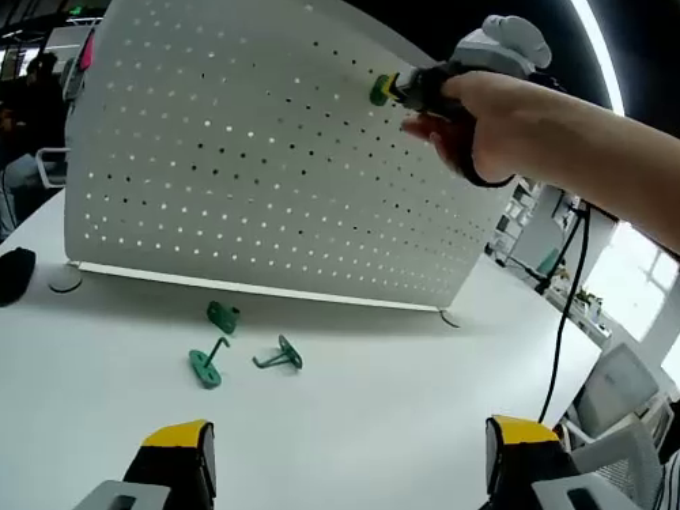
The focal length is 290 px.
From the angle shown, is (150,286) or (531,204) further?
(531,204)

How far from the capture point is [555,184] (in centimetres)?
13.1

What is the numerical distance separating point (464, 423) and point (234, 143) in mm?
441

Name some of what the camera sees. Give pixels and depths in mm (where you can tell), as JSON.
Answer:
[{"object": "round white table", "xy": [359, 444], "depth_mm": 230}, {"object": "white perforated mounting plate", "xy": [250, 158], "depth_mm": 309}, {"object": "black cable", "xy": [565, 314]}, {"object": "black computer mouse", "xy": [11, 276]}]

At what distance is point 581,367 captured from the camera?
27.01 inches

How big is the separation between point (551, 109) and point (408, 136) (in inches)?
10.75

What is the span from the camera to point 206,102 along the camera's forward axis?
257 millimetres

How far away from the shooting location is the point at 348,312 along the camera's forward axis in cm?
45.2

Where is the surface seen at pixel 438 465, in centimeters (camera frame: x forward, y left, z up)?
(22.6, -10.2, -21.5)

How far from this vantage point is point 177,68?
0.730ft

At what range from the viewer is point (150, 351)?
0.227 m

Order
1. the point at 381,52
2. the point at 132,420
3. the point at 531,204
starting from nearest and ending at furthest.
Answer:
the point at 132,420, the point at 381,52, the point at 531,204

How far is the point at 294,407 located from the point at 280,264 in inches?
7.93

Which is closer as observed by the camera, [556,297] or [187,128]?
[187,128]

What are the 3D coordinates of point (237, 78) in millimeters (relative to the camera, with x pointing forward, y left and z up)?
(256, 111, 195)

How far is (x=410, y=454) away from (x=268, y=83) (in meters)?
0.421

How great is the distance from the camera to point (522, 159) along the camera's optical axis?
0.140 m

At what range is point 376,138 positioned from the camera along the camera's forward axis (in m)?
0.356
